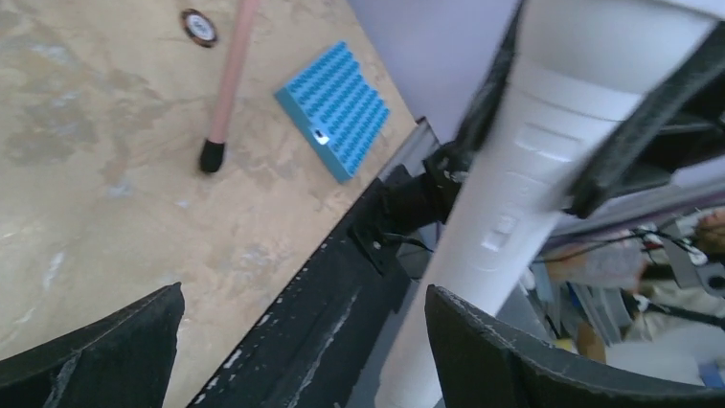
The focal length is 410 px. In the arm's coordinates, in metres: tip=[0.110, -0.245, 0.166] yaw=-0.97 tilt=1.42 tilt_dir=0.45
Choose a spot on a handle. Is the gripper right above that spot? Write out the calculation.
Handle: pixel (508, 212)
Going straight down, the gripper lands at: (118, 357)
Gap right in the picture: about 0.028 m
Gap up in the picture: about 0.017 m
Picture right, in the arm's axes = (cos(yaw), sin(yaw)) = (cos(-0.97), sin(-0.97)) = (0.565, -0.825)
Picture up, in the arm's axes = (-sin(yaw), cos(yaw)) = (0.825, 0.565)
Move = gap right * picture right + gap up * picture up = 0.028 * (0.565, -0.825) + 0.017 * (0.825, 0.565) = (0.030, -0.013) m
Goal = tip + move = (0.110, -0.245) + (0.030, -0.013) = (0.140, -0.258) m
Length of the move = sqrt(0.030^2 + (-0.013)^2) = 0.033 m
Lined up (within 0.02 m)? 0.033 >= 0.02, so no
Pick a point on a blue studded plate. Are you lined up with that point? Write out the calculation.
Blue studded plate: pixel (333, 111)
Going straight down, the gripper lands at: (118, 357)
Gap right in the picture: about 0.172 m
Gap up in the picture: about 0.310 m
Picture right, in the arm's axes = (cos(yaw), sin(yaw)) = (cos(-0.97), sin(-0.97)) = (0.565, -0.825)
Picture up, in the arm's axes = (-sin(yaw), cos(yaw)) = (0.825, 0.565)
Move = gap right * picture right + gap up * picture up = 0.172 * (0.565, -0.825) + 0.310 * (0.825, 0.565) = (0.353, 0.033) m
Goal = tip + move = (0.110, -0.245) + (0.353, 0.033) = (0.463, -0.212) m
Length of the move = sqrt(0.353^2 + 0.033^2) = 0.355 m
Lined up (within 0.02 m)? 0.355 >= 0.02, so no
